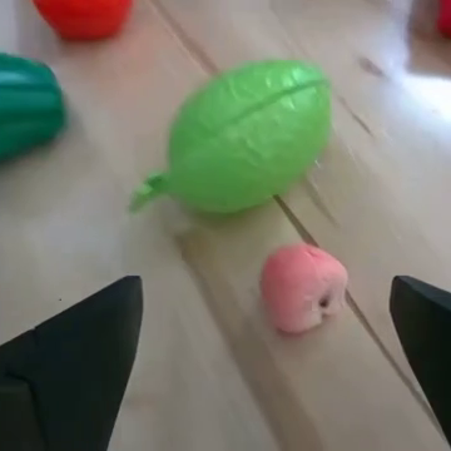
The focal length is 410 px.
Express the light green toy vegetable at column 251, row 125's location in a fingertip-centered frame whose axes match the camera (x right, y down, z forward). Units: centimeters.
(-0.7, -5.0, 2.1)
